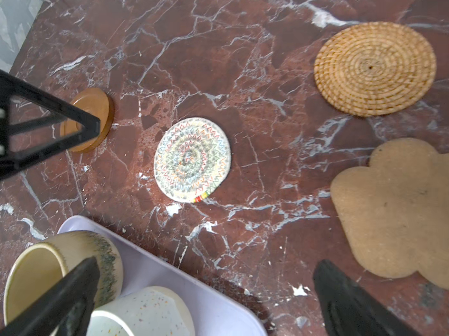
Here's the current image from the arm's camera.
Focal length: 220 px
Depth check: which is nearer the camera, the spiral mat at pixel x=192, y=158 or the paw mat at pixel x=424, y=214? Reply in plain English.
Answer:
I'd say the paw mat.
Can the hand, opened 6 cm, get around the spiral mat at pixel x=192, y=158? Write 1 for yes and 0 for no.
Answer:
0
Give the 3D distance separating the paw mat at pixel x=424, y=214 and the spiral mat at pixel x=192, y=158. I need it in cm. Round it. Reply in plain English.
Answer:
Estimated: 23 cm.
